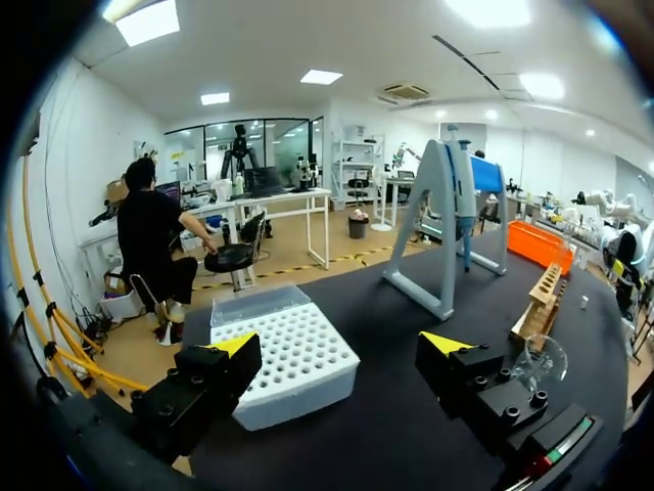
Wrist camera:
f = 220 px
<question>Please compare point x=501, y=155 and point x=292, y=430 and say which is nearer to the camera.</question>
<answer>point x=292, y=430</answer>
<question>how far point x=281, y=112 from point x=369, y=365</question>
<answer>approx. 6.14 metres</answer>
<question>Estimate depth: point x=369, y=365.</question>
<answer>approx. 0.24 metres</answer>
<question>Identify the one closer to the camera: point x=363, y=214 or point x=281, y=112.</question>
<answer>point x=363, y=214</answer>
